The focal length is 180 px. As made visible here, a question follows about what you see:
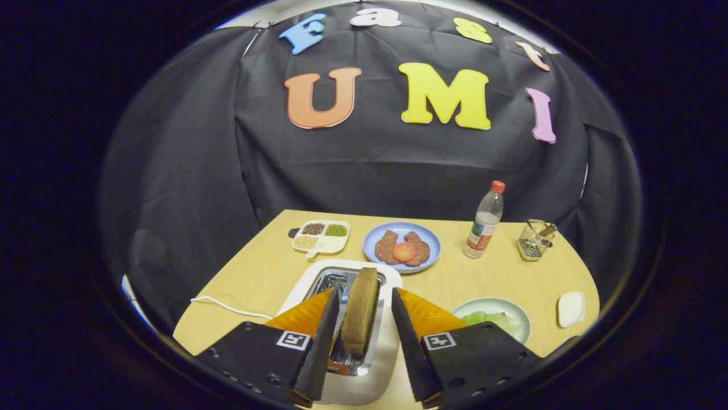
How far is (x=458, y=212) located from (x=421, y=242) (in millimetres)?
359

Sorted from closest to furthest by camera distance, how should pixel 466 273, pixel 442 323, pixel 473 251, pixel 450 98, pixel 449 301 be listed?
pixel 442 323 < pixel 449 301 < pixel 466 273 < pixel 473 251 < pixel 450 98

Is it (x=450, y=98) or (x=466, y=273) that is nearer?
(x=466, y=273)

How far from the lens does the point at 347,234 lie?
1.773ft

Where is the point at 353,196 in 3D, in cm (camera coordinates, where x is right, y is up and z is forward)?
(-6.7, 5.8, 77.0)

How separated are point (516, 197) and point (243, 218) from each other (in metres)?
1.30

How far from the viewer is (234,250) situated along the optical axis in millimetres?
669

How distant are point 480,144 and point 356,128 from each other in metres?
0.50

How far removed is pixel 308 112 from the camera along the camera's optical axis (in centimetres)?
61.3

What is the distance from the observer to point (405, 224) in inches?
22.31

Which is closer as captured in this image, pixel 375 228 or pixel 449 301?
pixel 449 301

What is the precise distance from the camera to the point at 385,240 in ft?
1.69

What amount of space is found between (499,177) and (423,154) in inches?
14.22

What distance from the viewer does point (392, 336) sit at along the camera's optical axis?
0.13 metres

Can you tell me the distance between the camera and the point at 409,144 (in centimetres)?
65.0

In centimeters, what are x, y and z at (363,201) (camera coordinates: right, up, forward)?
(-2.4, 3.7, 77.5)

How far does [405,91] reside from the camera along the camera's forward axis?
55.0cm

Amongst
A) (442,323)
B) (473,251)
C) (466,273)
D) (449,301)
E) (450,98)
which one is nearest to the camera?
(442,323)

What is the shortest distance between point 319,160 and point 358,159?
162 mm

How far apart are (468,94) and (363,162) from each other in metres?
0.56

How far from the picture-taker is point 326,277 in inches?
8.29

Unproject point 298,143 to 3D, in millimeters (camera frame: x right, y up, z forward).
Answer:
(-294, 311, 674)
